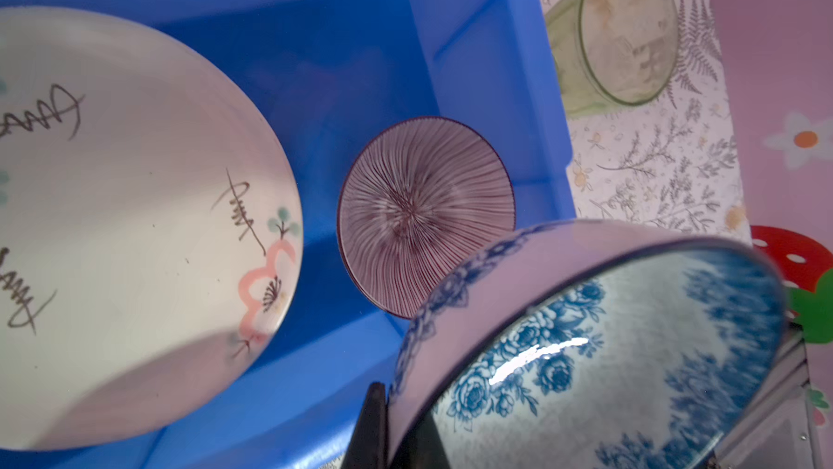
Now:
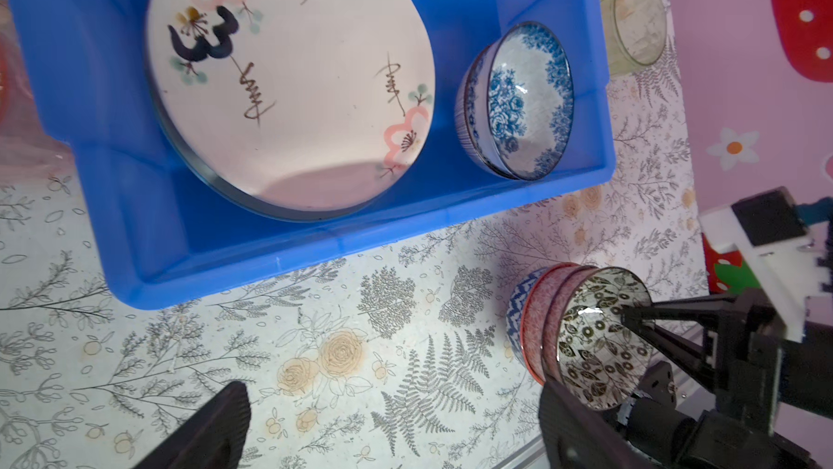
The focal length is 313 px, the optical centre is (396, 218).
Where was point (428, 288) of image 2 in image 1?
hidden
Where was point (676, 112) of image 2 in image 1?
[714, 104]
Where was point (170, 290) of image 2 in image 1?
out of view
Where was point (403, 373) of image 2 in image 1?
out of view
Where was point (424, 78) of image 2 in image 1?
[284, 199]
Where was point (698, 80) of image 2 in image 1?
[749, 47]
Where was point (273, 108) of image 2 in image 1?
[52, 302]
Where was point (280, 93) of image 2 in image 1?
[61, 276]
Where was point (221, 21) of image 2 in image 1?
out of view
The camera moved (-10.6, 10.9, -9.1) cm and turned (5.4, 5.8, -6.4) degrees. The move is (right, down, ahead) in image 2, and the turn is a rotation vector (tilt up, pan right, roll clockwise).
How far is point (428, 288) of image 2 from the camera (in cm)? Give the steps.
Match in image 1: hidden, so can't triangulate
Depth ~ 31.8 cm
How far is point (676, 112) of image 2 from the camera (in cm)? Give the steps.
Match in image 1: (714, 104)
Lens distortion: small
Corrected for the turn = (714, 104) rotated by (-5.4, -5.8, 6.4) degrees = (657, 175)
Disparity in y = 175 - 112 = 63 px
Pixels from centre = 175 - 218 = -43 px
Depth = (focal length * move down - pixels from centre * move ahead) / disparity = (313 * 10.9 - (-43) * (-9.1)) / 63 = (3411.7 - 391.3) / 63 = 3020.4 / 63 = 47.9 cm
